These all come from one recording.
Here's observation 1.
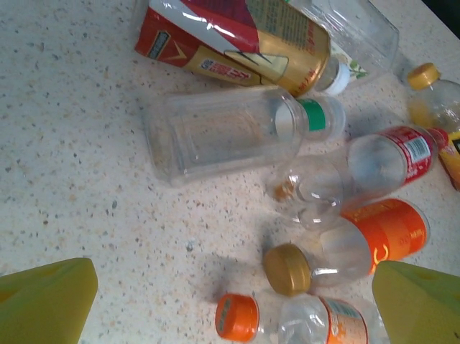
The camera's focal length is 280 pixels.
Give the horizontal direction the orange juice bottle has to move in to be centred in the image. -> left
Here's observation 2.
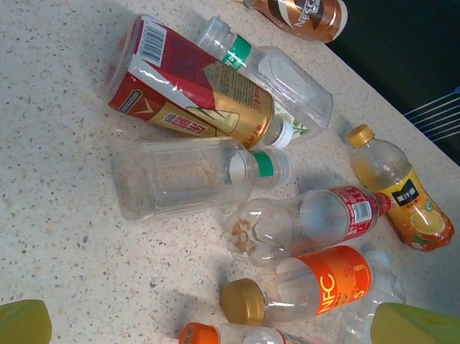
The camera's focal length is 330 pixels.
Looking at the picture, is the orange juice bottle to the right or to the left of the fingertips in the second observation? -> right
